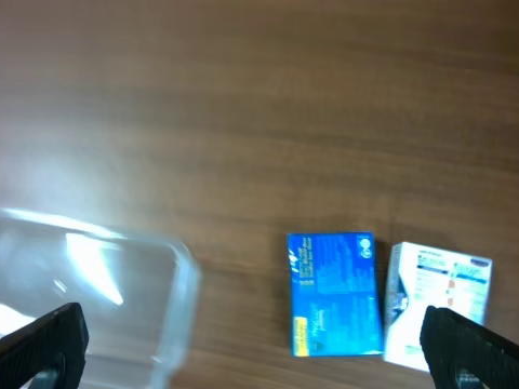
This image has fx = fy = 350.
Euclidean distance to the container at pixel [14, 263] from fingertips - 40 cm.
